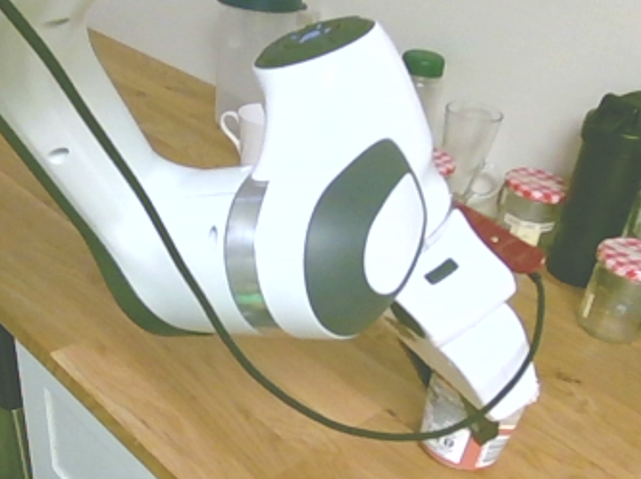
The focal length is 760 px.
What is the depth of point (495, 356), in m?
0.460
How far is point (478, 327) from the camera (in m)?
0.460
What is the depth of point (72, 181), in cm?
38.4
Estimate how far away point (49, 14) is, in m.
0.275
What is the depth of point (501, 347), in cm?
45.9
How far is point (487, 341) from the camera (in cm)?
45.8
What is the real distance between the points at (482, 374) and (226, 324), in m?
0.162
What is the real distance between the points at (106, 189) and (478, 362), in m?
0.238
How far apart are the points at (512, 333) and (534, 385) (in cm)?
4.4
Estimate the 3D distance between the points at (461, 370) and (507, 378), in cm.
3.1
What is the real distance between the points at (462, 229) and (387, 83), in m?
0.112
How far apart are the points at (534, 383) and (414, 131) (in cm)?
17.6
